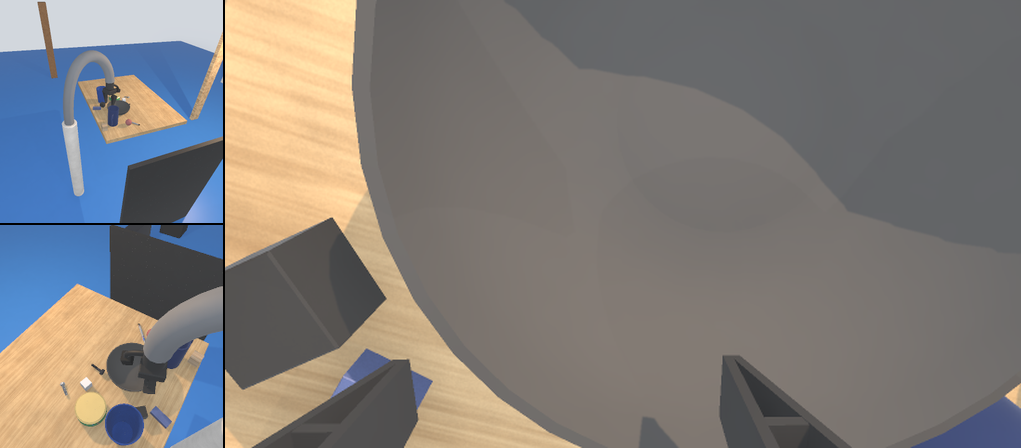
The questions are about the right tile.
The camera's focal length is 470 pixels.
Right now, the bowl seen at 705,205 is 7 cm from the gripper tips.
